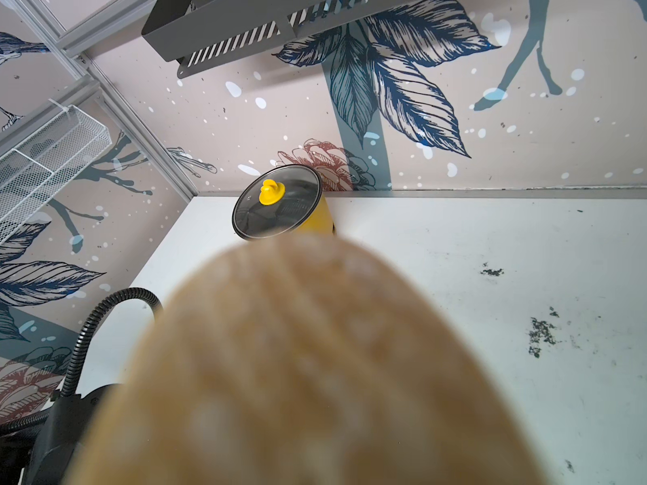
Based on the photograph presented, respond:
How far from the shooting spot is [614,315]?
1.150 ft

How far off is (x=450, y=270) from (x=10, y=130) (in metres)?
0.827

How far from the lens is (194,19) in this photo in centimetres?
28.7

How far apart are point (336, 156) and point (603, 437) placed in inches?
20.79

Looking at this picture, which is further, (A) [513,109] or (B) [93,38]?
(B) [93,38]

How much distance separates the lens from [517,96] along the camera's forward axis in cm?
41.2

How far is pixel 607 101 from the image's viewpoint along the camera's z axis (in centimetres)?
38.5

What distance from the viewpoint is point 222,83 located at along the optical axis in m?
0.544

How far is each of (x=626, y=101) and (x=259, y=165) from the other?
635mm

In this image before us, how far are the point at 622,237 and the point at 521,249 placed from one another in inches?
4.50

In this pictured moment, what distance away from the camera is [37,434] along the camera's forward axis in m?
0.228

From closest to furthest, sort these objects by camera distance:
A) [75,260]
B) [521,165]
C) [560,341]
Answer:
[560,341]
[521,165]
[75,260]

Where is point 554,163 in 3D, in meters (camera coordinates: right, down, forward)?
(0.368, -0.118, 0.464)

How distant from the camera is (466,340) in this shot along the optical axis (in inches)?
14.80

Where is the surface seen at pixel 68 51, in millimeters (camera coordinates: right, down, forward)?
(-549, -383, 540)

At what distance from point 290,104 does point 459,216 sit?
369mm

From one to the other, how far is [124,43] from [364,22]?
49.7 centimetres

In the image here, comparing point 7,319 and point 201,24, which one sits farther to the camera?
point 7,319

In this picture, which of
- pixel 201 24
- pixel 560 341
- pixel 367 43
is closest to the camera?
pixel 201 24

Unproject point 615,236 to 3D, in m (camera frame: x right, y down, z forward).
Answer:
(0.394, -0.007, 0.399)

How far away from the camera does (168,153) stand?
0.765 metres

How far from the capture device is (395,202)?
1.812 feet

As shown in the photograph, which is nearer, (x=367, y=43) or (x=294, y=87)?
(x=367, y=43)
